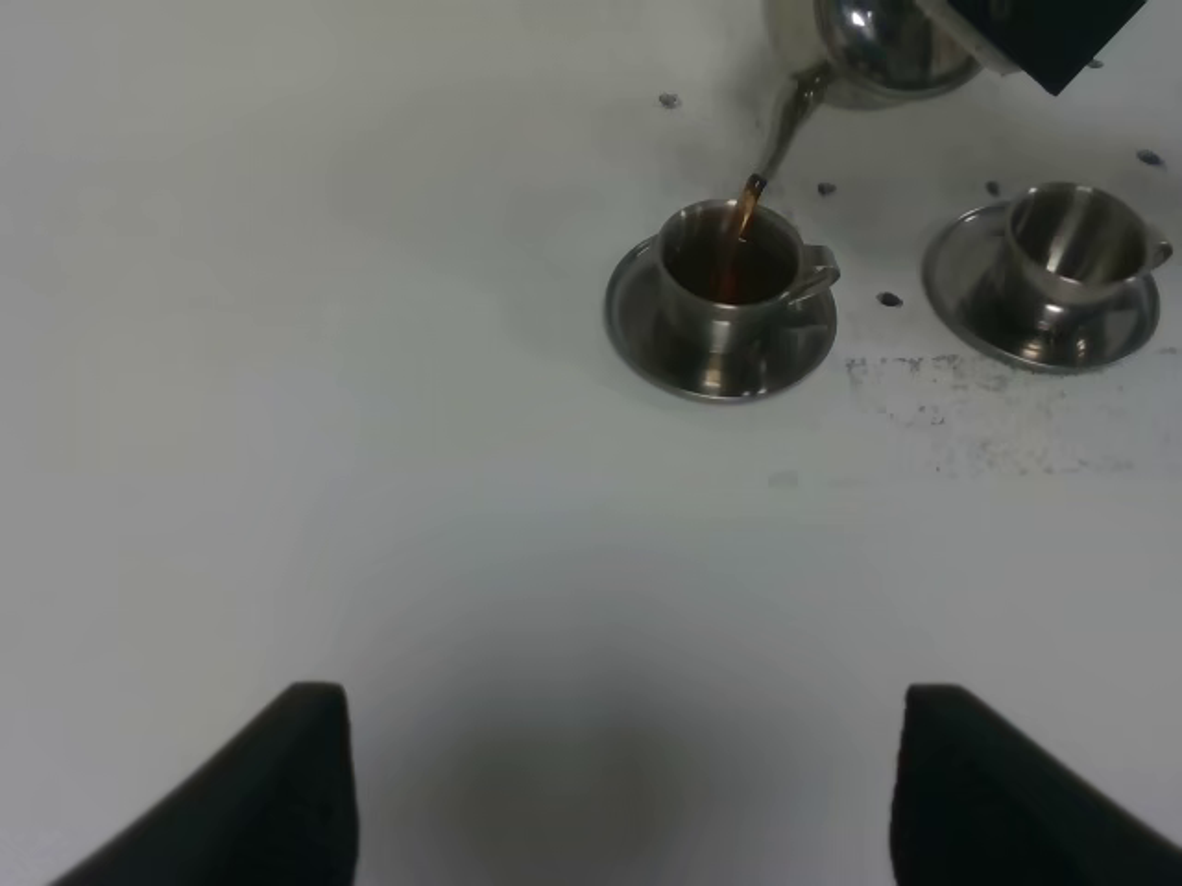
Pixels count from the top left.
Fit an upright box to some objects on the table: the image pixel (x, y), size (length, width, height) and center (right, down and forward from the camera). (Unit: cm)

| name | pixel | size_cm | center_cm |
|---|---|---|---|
| metal saucer | [957, 266] | [9.0, 6.2, 1.6] | [17.6, -5.7, 45.0] |

